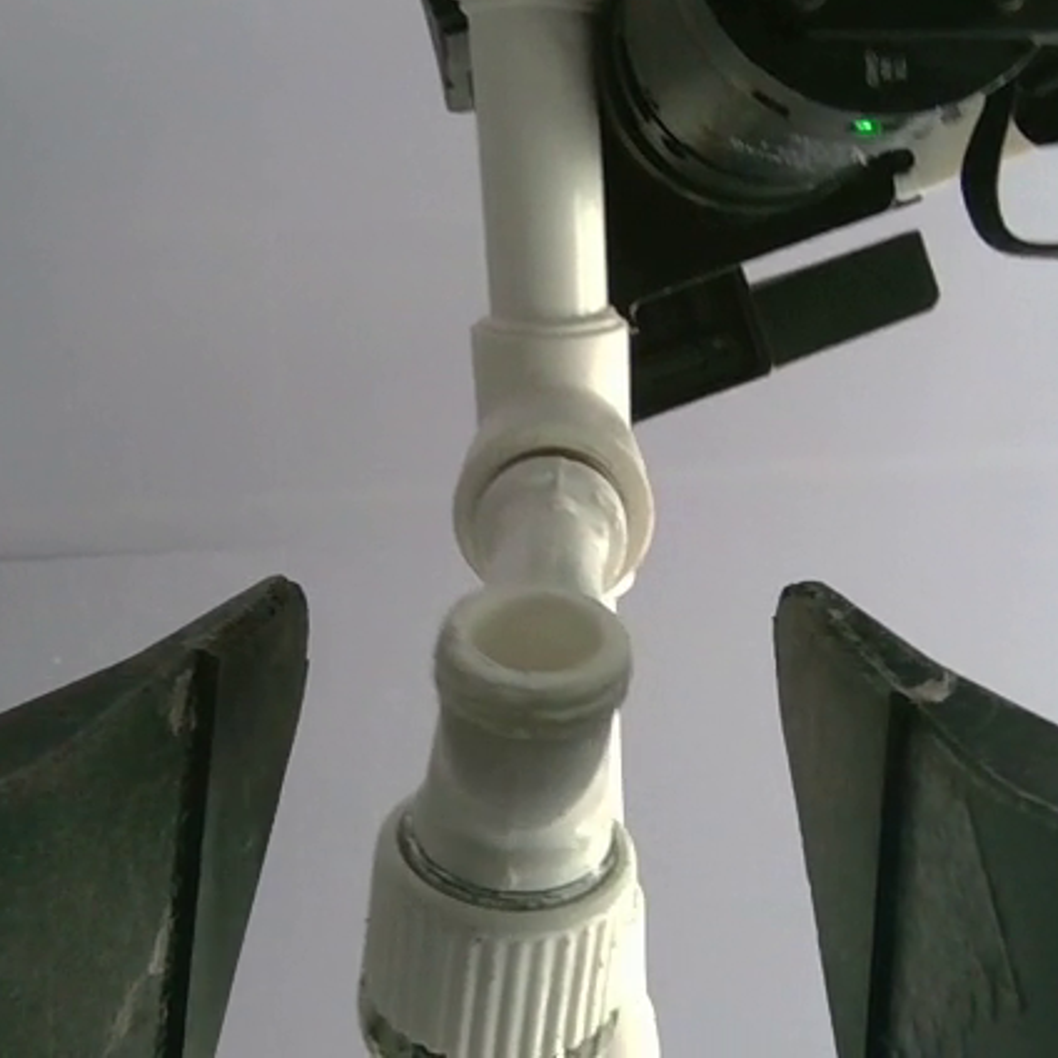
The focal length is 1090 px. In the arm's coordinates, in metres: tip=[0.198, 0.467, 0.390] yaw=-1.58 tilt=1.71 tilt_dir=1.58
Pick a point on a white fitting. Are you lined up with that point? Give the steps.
White fitting: at (515, 822)
Spot straight below the gripper: left of the picture
Offset right in the picture ≈ 0.030 m
Offset up in the picture ≈ 0.002 m
Picture right, in the arm's axes = (cos(yaw), sin(yaw)) = (cos(-1.58), sin(-1.58)) = (-0.009, -1.000)
Picture up, in the arm's axes = (-sin(yaw), cos(yaw)) = (1.000, -0.009)
Move = offset right × picture right + offset up × picture up = 0.030 × (-0.009, -1.000) + 0.002 × (1.000, -0.009) = (0.002, -0.030) m
Goal = tip + move = (0.198, 0.467) + (0.002, -0.030) = (0.200, 0.437) m
Length of the move = √(0.002² + (-0.030)²) = 0.030 m
Lined up (within 0.02 m)? 0.030 ≥ 0.02, so no
